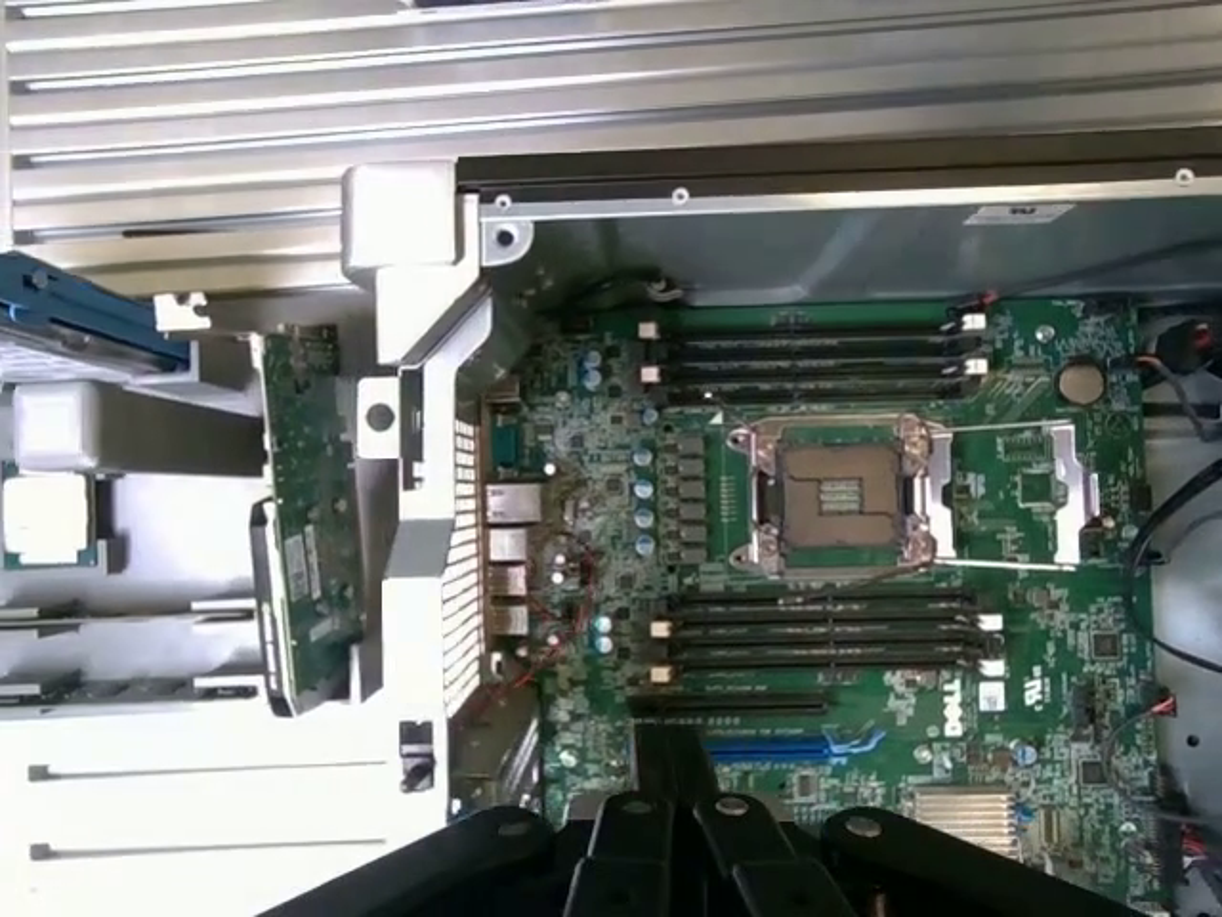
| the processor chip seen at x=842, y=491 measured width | 2 in |
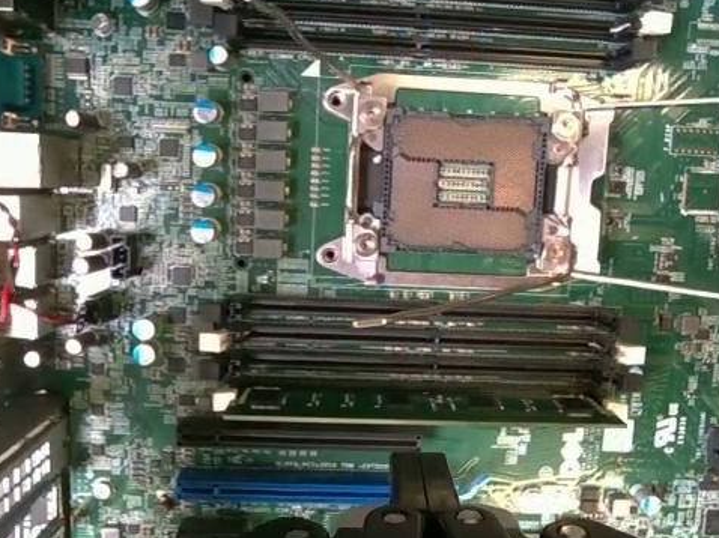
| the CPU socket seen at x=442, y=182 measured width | 3 in |
